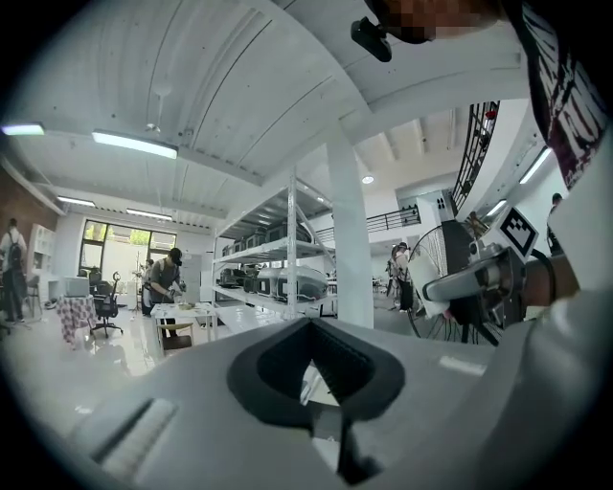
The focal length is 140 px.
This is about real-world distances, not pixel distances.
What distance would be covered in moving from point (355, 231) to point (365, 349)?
3.527 ft

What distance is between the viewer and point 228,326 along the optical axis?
1.41 m

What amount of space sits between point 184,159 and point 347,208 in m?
2.16

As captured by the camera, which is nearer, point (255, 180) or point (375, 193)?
point (255, 180)

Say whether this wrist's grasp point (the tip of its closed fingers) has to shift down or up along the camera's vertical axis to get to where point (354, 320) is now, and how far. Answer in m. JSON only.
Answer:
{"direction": "down", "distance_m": 0.501}

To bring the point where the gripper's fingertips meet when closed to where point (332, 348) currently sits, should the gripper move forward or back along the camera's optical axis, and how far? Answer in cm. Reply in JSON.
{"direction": "back", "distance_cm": 3.2}

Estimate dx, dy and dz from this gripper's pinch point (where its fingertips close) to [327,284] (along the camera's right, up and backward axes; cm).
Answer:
(15.1, -27.4, -105.4)

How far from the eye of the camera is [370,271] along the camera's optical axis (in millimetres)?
1114

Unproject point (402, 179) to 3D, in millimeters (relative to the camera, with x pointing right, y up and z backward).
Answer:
(4334, 3019, -5584)

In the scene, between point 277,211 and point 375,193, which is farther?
point 375,193

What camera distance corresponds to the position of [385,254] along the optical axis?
5714mm

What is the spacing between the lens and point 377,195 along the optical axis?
20.413 feet

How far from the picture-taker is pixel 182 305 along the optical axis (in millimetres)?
1428

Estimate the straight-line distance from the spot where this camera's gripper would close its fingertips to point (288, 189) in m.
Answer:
0.97

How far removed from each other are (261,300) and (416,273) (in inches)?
41.47

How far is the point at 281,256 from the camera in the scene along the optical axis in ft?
5.09

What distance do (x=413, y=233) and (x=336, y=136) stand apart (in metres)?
5.46

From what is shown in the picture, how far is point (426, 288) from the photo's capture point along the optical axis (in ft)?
0.51

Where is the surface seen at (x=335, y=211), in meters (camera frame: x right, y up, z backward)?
(0.238, 0.294, -1.205)

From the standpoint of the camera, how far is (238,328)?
52.92 inches

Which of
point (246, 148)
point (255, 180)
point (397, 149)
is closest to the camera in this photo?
point (246, 148)

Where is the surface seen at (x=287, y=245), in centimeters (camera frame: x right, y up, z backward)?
(-12.2, -0.1, -87.5)

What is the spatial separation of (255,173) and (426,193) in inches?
293.59

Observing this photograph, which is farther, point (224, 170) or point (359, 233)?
point (224, 170)

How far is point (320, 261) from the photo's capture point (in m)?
5.78

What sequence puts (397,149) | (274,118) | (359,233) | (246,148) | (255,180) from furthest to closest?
(397,149), (255,180), (246,148), (274,118), (359,233)

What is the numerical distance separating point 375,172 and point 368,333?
7938mm
